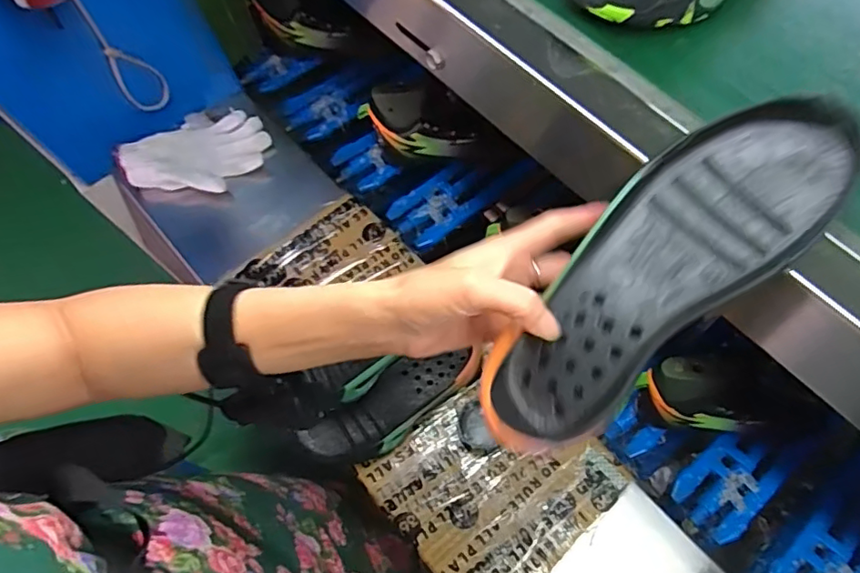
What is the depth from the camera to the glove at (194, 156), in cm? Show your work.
Edge pixels: (128, 183), (263, 126)
Real span across the line of sight ~ 21.6 cm
Apparent span = sqrt((263 - 128)**2 + (183 - 126)**2) = 147 px
Focal length ~ 550 px
Depth = focal length * real span / apparent span = 550 * 21.6 / 147 = 80.8 cm
